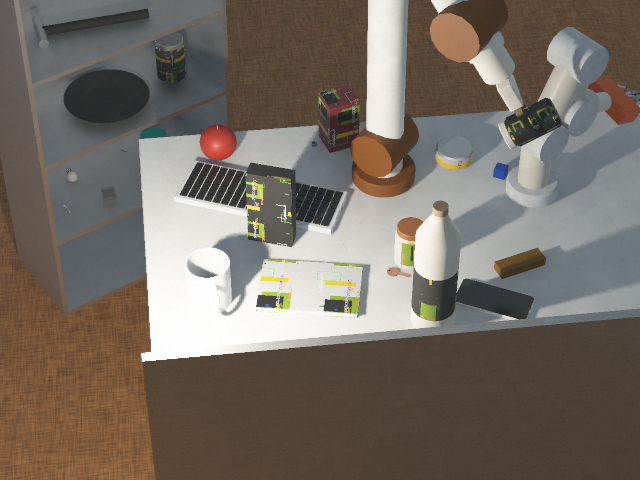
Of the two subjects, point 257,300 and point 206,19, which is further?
point 206,19

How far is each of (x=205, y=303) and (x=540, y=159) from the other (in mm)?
771

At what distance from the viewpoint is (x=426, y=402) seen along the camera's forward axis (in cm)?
294.9

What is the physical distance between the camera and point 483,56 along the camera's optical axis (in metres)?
2.988

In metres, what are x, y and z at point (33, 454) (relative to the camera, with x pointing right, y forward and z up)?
(-0.751, 4.119, -0.562)

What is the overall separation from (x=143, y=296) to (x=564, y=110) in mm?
1664

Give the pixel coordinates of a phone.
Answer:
(494, 300)

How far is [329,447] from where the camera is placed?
3.007 meters

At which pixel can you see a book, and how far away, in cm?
[309, 288], 322.6 cm

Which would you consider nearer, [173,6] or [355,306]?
[355,306]

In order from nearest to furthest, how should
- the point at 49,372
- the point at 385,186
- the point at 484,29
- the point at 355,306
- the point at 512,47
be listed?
the point at 484,29
the point at 355,306
the point at 385,186
the point at 49,372
the point at 512,47

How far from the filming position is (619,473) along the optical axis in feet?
10.431

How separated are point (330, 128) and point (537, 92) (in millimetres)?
1867

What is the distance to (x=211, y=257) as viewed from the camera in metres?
3.196

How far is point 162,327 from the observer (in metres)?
3.164

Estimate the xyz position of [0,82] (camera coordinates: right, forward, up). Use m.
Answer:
(-0.830, 4.081, 0.409)

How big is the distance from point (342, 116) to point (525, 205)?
1.478ft

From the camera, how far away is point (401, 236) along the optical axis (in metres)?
3.224

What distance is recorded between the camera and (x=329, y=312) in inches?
125.12
